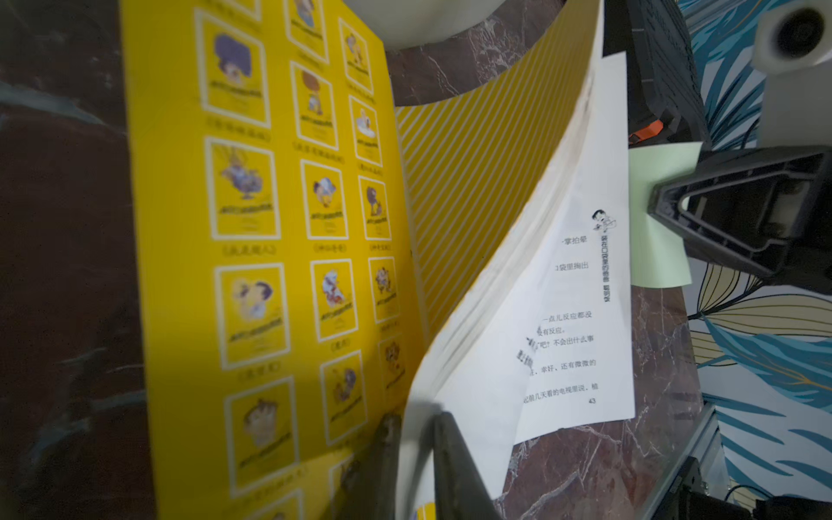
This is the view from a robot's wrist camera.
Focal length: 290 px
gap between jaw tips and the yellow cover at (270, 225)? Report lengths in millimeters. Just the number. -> 72
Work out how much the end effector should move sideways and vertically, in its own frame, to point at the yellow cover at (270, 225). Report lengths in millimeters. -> left 36, up 62
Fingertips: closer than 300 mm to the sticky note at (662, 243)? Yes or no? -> Yes
